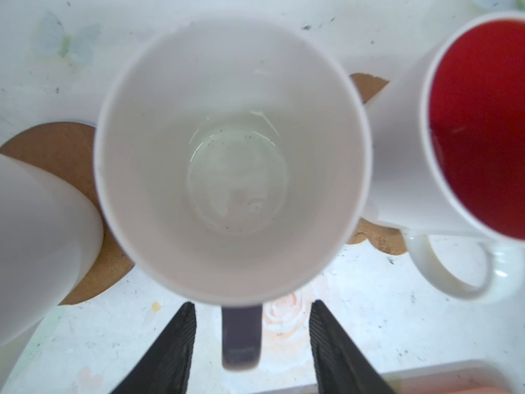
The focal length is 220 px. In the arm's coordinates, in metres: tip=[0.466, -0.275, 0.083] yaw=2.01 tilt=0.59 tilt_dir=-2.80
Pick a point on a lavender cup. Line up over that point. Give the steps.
Lavender cup: at (232, 161)
Where the gripper would land: (251, 318)
Error right in the picture ~ -0.010 m
Error up in the picture ~ 0.078 m
Picture right, in the arm's axes = (cos(yaw), sin(yaw)) = (cos(2.01), sin(2.01)) = (-0.425, 0.905)
Picture up, in the arm's axes = (-sin(yaw), cos(yaw)) = (-0.905, -0.425)
Move = error right * picture right + error up * picture up = -0.010 * (-0.425, 0.905) + 0.078 * (-0.905, -0.425) = (-0.066, -0.042) m
New position = tip + move = (0.466, -0.275) + (-0.066, -0.042) = (0.400, -0.317) m
Length of the move = sqrt((-0.066)**2 + (-0.042)**2) = 0.078 m
Lined up before moving (within 0.02 m)? 0.078 >= 0.02, so no
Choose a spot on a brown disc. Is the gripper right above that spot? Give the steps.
Brown disc: at (60, 161)
Where the gripper would land: (251, 318)
Error right in the picture ~ -0.122 m
Error up in the picture ~ 0.075 m
Picture right, in the arm's axes = (cos(yaw), sin(yaw)) = (cos(2.01), sin(2.01)) = (-0.425, 0.905)
Picture up, in the arm's axes = (-sin(yaw), cos(yaw)) = (-0.905, -0.425)
Move = error right * picture right + error up * picture up = -0.122 * (-0.425, 0.905) + 0.075 * (-0.905, -0.425) = (-0.016, -0.142) m
New position = tip + move = (0.466, -0.275) + (-0.016, -0.142) = (0.450, -0.417) m
Length of the move = sqrt((-0.016)**2 + (-0.142)**2) = 0.143 m
Lined up (within 0.02 m)? 0.143 >= 0.02, so no
